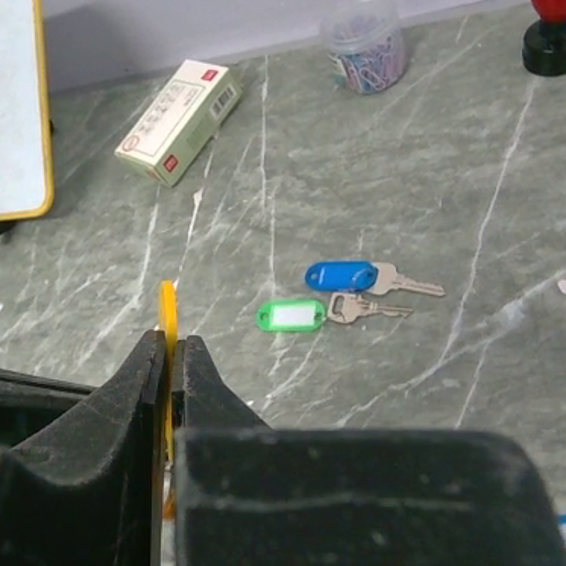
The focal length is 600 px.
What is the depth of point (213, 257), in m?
0.461
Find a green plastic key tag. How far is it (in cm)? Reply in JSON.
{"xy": [279, 316], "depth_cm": 40.6}
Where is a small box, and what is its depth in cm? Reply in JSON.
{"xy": [188, 111], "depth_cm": 50.8}
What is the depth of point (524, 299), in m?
0.345
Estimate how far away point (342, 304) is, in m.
0.394
